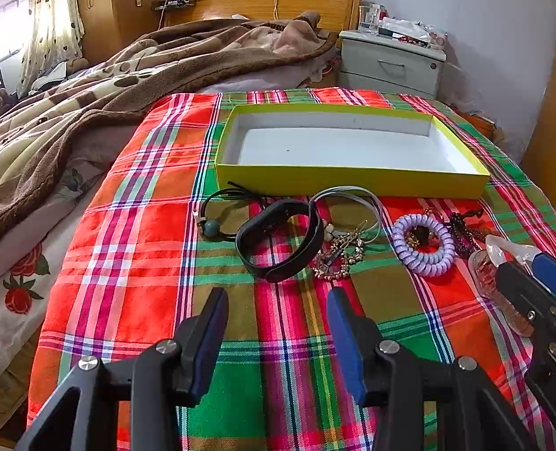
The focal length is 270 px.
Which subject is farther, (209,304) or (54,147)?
(54,147)

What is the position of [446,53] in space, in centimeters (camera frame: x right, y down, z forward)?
(82.9, -84.5, 95.2)

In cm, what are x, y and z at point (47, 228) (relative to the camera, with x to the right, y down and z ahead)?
(-38.7, 0.6, 34.0)

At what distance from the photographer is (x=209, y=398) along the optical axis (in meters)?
0.121

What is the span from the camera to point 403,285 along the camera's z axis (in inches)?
6.74

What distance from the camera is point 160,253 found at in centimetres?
19.2

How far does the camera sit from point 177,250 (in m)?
0.195

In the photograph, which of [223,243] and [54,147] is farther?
[54,147]

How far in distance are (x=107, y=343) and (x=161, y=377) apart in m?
0.112

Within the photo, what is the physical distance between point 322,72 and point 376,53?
0.220 meters

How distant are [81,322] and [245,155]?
0.225m

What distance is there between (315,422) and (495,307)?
154 mm

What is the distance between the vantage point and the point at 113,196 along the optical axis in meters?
0.238

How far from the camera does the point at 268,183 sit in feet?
0.744

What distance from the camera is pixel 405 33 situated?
0.807m

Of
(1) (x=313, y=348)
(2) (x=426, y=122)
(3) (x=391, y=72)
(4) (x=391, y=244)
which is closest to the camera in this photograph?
(1) (x=313, y=348)

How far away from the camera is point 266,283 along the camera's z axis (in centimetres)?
17.9

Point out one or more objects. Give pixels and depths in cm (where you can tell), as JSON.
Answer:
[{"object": "black wristband", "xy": [281, 243], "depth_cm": 20.4}, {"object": "black cord bracelet", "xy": [218, 207]}, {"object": "lilac coil hair tie", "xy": [425, 245]}, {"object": "yellow tray", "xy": [352, 180]}, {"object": "plaid cloth", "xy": [138, 274], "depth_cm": 17.8}, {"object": "floral sheet", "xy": [14, 274]}]
